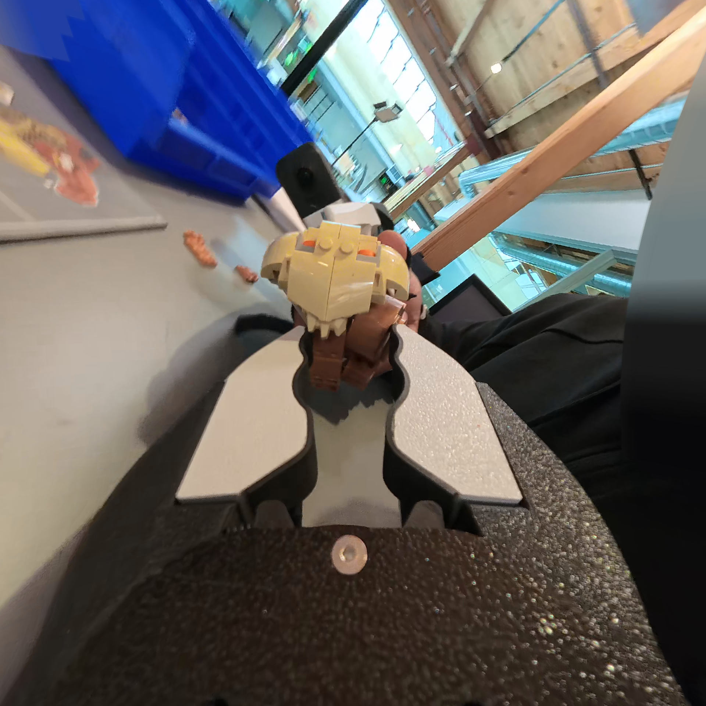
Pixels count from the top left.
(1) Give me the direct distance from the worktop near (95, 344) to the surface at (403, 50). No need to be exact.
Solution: It's about 699 cm.
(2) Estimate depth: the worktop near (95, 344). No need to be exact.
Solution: It's about 13 cm away.
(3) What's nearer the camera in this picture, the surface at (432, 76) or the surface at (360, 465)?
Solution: The surface at (360, 465) is nearer the lens.
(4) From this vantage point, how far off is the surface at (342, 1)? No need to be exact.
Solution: The depth is 444 cm.
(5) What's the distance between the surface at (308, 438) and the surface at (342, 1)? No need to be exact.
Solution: Best guess: 687 cm.
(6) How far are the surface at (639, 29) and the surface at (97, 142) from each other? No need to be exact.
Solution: It comes to 239 cm.
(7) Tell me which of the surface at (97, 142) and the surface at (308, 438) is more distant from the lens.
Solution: The surface at (97, 142) is the farther one.
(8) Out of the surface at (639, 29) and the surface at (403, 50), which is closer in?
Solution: The surface at (639, 29) is the nearer one.
